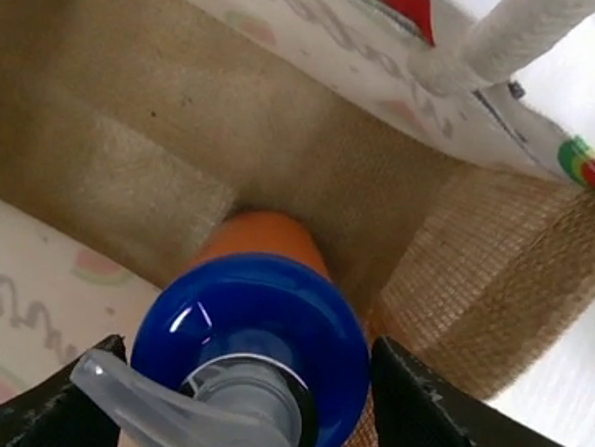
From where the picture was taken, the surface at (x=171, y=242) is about 10.6 inches away.
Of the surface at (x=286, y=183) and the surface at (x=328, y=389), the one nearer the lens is the surface at (x=328, y=389).
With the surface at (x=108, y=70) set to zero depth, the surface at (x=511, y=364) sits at -5.4 inches.
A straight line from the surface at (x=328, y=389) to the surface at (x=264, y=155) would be 5.6 inches long.
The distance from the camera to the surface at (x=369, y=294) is 10.7 inches.
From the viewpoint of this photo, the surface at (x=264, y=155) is 10.5 inches away.
